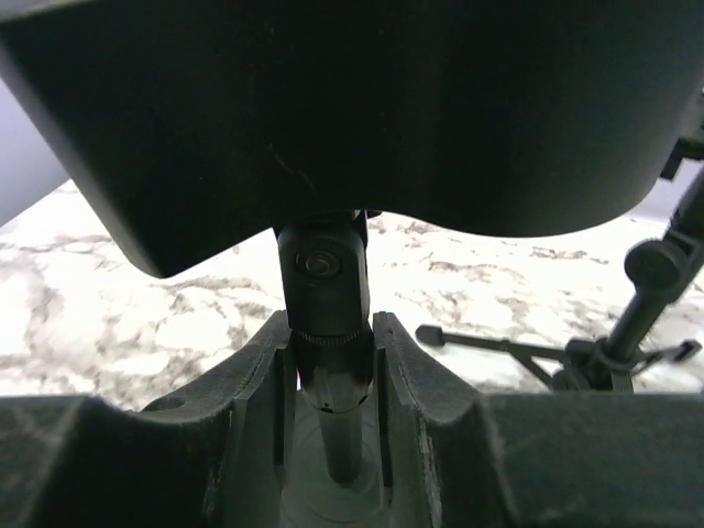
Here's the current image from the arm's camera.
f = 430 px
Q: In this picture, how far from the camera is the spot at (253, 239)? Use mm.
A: Approx. 413 millimetres.
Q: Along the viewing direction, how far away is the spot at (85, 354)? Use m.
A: Approx. 0.318 metres.
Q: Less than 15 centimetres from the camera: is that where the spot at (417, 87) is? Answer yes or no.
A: Yes.
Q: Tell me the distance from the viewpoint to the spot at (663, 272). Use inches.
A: Approx. 6.9 inches.
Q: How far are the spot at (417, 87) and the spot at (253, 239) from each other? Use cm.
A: Approx. 36.9 centimetres.
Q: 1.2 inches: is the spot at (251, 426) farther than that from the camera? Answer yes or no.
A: Yes.
